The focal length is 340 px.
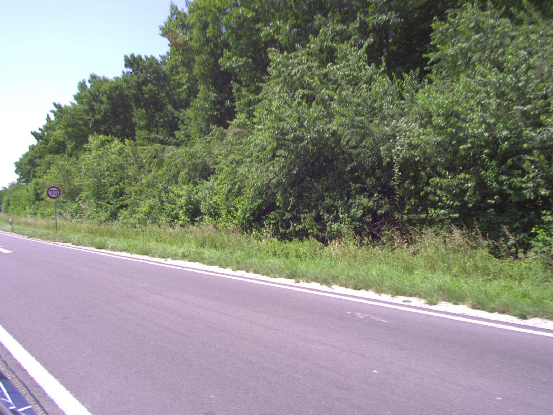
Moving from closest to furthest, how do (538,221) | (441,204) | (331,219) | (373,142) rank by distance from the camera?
1. (538,221)
2. (441,204)
3. (373,142)
4. (331,219)

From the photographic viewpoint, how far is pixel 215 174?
63.5ft

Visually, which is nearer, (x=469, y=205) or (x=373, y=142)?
(x=469, y=205)

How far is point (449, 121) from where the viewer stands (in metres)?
8.84

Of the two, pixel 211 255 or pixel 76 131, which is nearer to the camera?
pixel 211 255

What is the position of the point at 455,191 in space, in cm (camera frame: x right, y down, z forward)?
(479, -41, 934)

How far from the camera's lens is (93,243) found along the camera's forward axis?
49.2ft

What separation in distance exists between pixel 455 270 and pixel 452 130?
3500 mm

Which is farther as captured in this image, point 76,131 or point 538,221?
point 76,131

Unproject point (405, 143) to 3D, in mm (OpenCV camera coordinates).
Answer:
(3776, -1817, 10198)

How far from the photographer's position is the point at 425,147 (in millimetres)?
9746

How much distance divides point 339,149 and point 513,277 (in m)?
7.59

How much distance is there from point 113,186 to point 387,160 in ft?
67.2

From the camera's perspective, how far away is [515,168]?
30.1 feet

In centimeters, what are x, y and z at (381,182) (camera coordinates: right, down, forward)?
(378, -89, 1251)

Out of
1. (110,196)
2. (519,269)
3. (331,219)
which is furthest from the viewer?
(110,196)

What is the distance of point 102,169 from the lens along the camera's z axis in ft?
84.0

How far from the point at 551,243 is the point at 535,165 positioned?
1.81 m

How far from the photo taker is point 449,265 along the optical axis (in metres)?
6.99

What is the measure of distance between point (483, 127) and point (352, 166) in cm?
393

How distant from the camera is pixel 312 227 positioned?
39.9 feet

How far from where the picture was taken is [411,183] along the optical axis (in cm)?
1069

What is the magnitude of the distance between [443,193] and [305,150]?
5244mm
